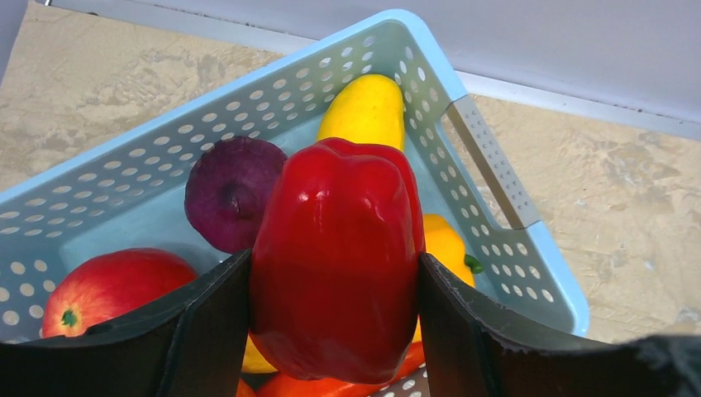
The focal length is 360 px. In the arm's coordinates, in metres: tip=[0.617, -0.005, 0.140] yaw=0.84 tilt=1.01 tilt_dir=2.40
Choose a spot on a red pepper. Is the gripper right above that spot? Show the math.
Red pepper: pixel (335, 240)
Where the gripper would land: (337, 259)
Gap right in the picture ≈ 0.000 m
Gap up in the picture ≈ 0.005 m
Picture right, in the arm's axes = (cos(yaw), sin(yaw)) = (cos(0.84), sin(0.84)) = (0.667, 0.745)
Picture up, in the arm's axes = (-sin(yaw), cos(yaw)) = (-0.745, 0.667)
Move = gap right × picture right + gap up × picture up = 0.000 × (0.667, 0.745) + 0.005 × (-0.745, 0.667) = (-0.004, 0.003) m
Target = tip + move = (0.617, -0.005) + (-0.004, 0.003) = (0.613, -0.002) m
Length of the move = √((-0.004)² + 0.003²) = 0.005 m
Lined up (within 0.02 m)? 0.005 < 0.02, so yes
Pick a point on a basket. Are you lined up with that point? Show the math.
Basket: pixel (496, 165)
Where the gripper would land: (337, 259)
Gap right in the picture ≈ 0.085 m
Gap up in the picture ≈ 0.051 m
Picture right, in the arm's axes = (cos(yaw), sin(yaw)) = (cos(0.84), sin(0.84)) = (0.667, 0.745)
Picture up, in the arm's axes = (-sin(yaw), cos(yaw)) = (-0.745, 0.667)
Move = gap right × picture right + gap up × picture up = 0.085 × (0.667, 0.745) + 0.051 × (-0.745, 0.667) = (0.019, 0.097) m
Target = tip + move = (0.617, -0.005) + (0.019, 0.097) = (0.636, 0.092) m
Length of the move = √(0.019² + 0.097²) = 0.099 m
Lined up (within 0.02 m)? 0.099 ≥ 0.02, so no
